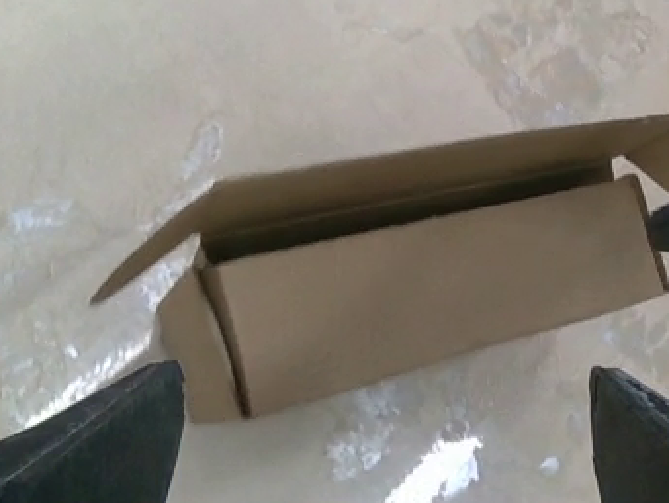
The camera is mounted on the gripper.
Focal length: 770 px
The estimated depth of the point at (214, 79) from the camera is 36.7 cm.
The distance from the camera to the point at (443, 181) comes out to 25.6 cm.
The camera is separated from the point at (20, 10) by 34.9 cm.
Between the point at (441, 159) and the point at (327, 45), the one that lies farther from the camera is the point at (327, 45).
